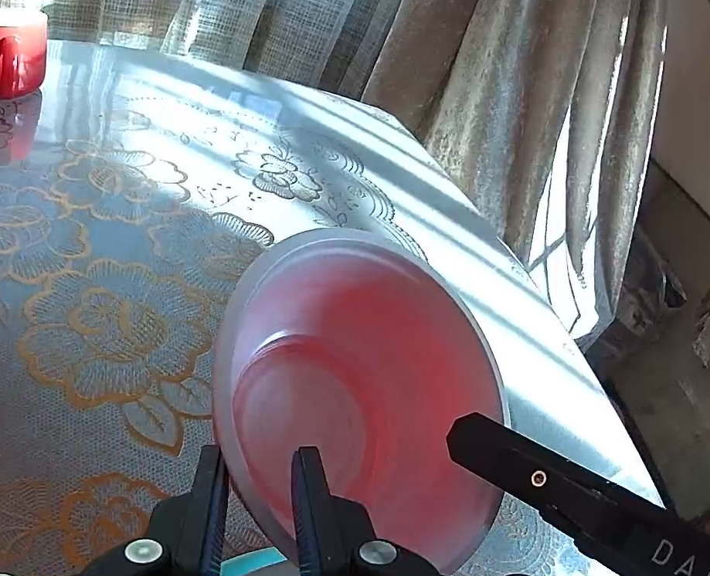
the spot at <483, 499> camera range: 15 centimeters
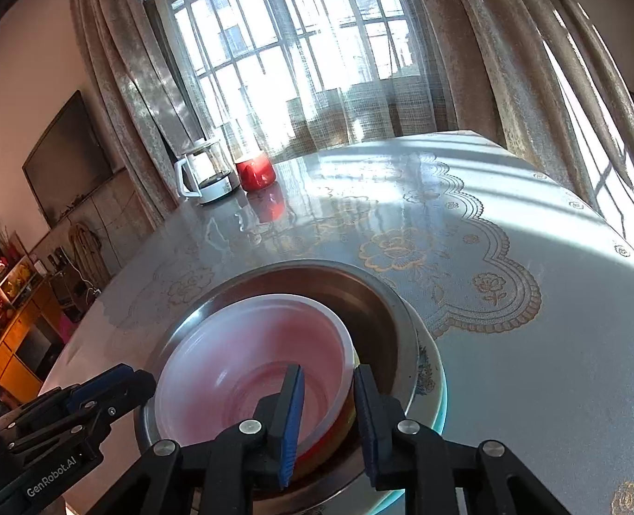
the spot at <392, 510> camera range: 11 centimeters
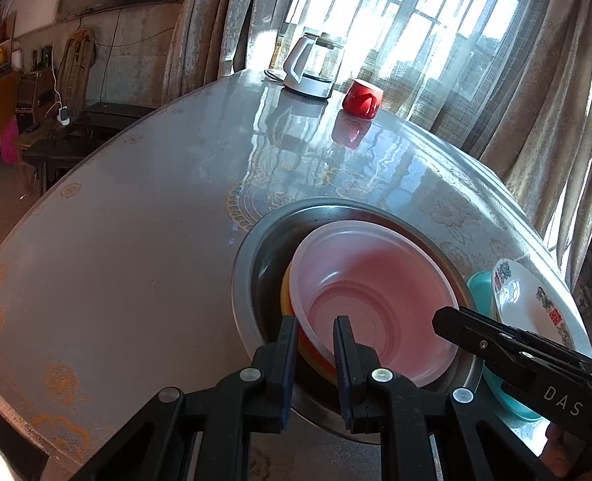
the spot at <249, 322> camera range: 12 centimeters
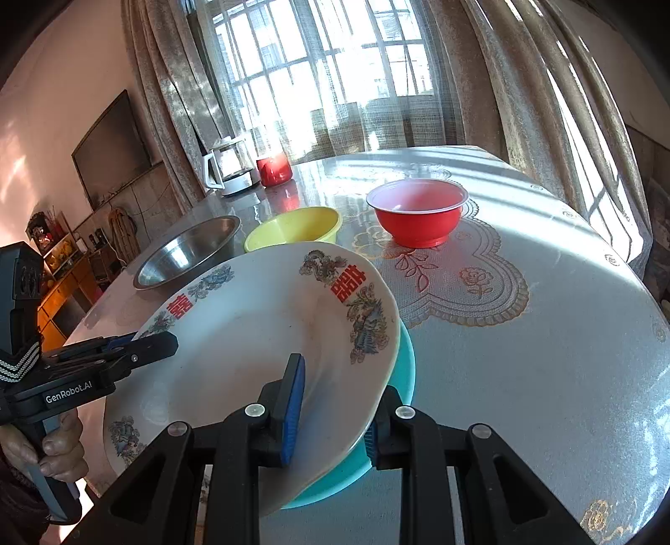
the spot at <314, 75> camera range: 83 centimeters
